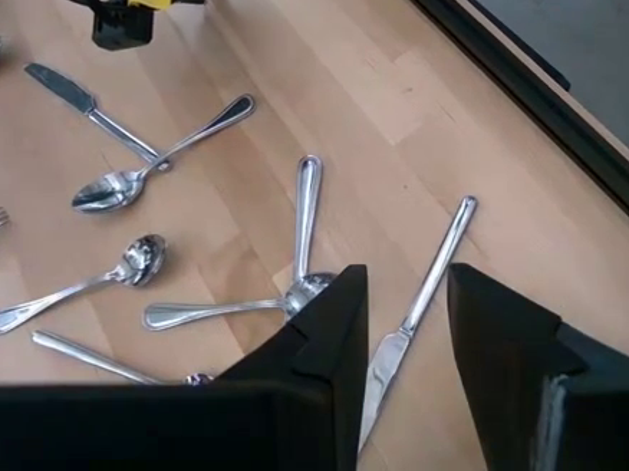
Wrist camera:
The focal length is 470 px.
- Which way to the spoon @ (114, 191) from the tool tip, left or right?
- Left.
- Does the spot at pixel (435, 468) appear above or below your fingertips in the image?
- Below.
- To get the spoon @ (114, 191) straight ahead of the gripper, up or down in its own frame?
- Down.
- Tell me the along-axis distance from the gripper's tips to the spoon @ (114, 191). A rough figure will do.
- 0.29 meters.
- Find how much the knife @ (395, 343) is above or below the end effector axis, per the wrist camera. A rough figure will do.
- Down by 0.15 meters.
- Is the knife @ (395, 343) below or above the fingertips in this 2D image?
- Below.
